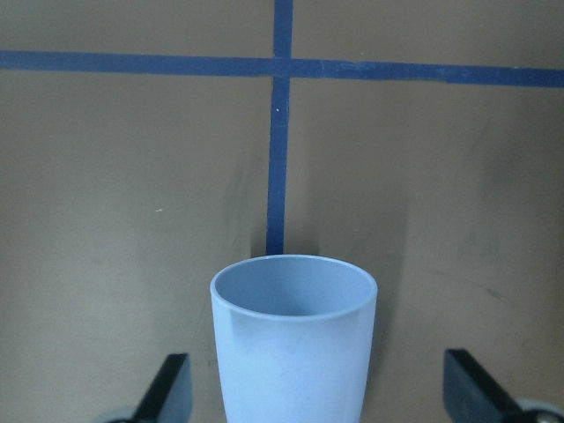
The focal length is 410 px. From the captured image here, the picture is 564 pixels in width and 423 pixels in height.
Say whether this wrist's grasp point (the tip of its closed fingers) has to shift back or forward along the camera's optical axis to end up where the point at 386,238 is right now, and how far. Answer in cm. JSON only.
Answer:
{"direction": "forward", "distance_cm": 7.6}

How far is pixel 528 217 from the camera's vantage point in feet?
0.775

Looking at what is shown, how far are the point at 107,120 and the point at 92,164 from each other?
0.026m

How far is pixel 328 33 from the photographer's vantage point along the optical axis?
22.1 cm

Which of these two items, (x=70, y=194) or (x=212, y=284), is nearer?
(x=212, y=284)

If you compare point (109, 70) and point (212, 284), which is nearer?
point (212, 284)

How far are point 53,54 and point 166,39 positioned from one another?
61 millimetres

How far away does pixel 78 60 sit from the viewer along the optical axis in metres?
0.220

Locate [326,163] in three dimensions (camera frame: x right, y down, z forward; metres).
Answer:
(0.024, -0.028, 0.230)

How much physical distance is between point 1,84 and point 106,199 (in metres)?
0.083

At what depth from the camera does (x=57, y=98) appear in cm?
22.3

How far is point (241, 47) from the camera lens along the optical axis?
0.725ft

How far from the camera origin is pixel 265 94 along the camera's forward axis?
22.5 centimetres

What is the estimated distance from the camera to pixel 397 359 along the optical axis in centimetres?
24.6

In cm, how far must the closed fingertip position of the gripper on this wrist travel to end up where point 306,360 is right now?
0.5

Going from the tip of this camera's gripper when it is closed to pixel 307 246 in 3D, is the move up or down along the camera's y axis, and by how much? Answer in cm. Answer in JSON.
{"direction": "up", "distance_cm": 3.9}

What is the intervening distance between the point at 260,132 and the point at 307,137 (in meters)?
0.027

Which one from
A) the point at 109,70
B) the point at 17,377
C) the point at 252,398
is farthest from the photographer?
the point at 17,377

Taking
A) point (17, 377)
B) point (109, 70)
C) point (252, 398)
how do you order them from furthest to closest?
point (17, 377)
point (109, 70)
point (252, 398)

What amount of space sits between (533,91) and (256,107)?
15.5cm

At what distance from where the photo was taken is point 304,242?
23.5 cm

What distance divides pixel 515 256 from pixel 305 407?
0.154 metres

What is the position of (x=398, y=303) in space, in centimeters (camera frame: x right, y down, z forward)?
(6.8, 5.3, 24.1)

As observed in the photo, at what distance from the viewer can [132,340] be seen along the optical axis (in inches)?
9.48

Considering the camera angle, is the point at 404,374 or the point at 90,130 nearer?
the point at 90,130

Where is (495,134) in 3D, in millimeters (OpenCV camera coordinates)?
(119, -44, 230)

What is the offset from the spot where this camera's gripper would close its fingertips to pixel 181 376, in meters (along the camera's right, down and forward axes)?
(-0.045, -0.005, -0.028)
